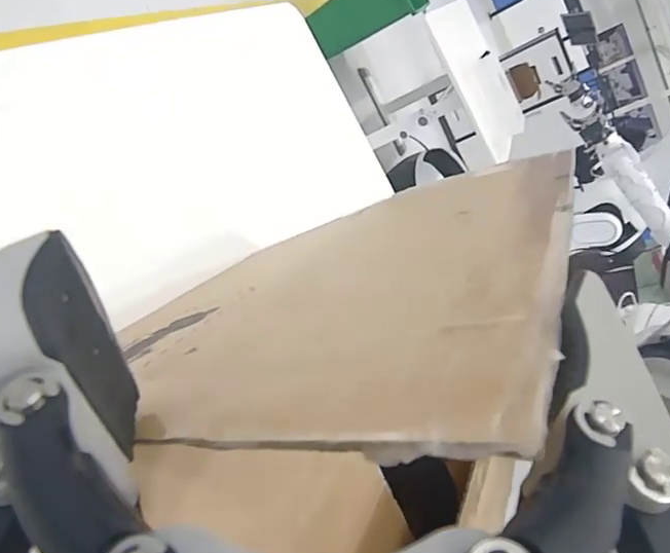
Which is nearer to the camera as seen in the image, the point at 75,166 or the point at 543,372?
the point at 543,372

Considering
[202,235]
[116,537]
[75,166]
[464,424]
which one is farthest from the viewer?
[202,235]

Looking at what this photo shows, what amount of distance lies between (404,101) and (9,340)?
2472 mm

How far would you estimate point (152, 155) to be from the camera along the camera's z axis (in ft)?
1.26

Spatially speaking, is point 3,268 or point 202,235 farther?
point 202,235

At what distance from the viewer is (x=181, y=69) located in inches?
17.15

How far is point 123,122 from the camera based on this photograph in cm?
36.6

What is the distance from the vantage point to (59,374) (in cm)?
8.1

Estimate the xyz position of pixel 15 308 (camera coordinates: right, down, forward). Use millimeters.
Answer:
(-55, 6, 82)

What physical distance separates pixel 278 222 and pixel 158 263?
16.4 cm

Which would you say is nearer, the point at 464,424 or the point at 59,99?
the point at 464,424

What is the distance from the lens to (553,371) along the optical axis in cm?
9.7

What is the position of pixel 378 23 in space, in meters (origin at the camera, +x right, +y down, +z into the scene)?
(0.179, -1.029, 1.930)

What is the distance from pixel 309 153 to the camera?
0.59 m

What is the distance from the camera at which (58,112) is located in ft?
1.05

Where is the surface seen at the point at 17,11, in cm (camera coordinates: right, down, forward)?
(-70.4, -58.6, 100.4)

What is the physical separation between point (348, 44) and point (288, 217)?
178.6cm

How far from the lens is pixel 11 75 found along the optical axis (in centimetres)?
30.0

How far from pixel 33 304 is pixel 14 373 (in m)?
0.01

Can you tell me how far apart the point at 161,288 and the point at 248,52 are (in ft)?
1.02

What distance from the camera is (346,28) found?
198.7 cm

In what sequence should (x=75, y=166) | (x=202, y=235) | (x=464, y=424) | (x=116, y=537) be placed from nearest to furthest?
(x=116, y=537) < (x=464, y=424) < (x=75, y=166) < (x=202, y=235)

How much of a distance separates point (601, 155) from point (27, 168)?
1.67m
